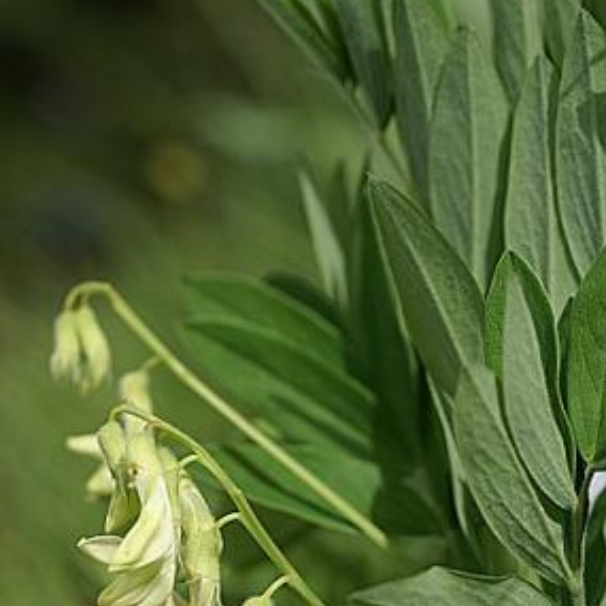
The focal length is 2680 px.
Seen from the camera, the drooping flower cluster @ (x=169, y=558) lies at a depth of 41 cm.
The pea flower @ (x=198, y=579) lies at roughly 41 cm from the camera.
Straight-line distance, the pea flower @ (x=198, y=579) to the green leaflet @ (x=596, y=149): 10 cm.
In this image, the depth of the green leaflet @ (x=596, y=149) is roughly 43 cm.
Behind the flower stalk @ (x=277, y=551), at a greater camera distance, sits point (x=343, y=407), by 8 cm.
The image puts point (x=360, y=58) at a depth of 47 cm.
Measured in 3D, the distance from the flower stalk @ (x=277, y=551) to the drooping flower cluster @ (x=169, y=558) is 2 cm.
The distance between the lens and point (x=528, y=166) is 44 cm.
